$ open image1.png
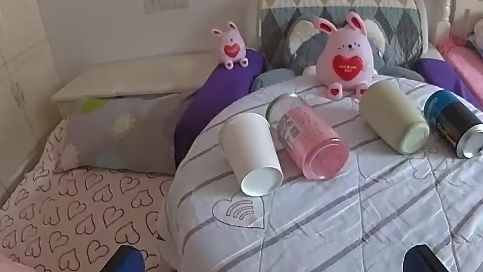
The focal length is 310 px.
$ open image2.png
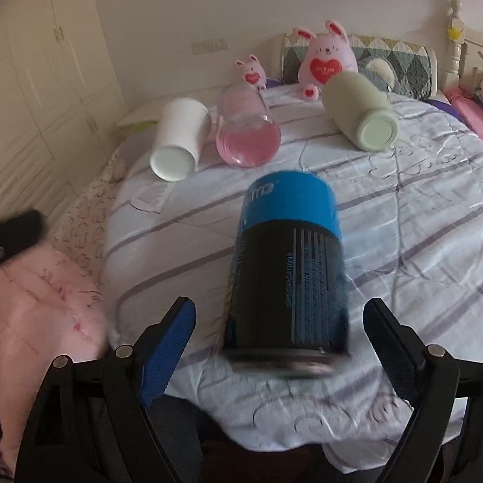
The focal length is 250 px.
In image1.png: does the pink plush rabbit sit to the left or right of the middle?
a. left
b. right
b.
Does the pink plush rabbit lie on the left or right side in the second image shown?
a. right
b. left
a.
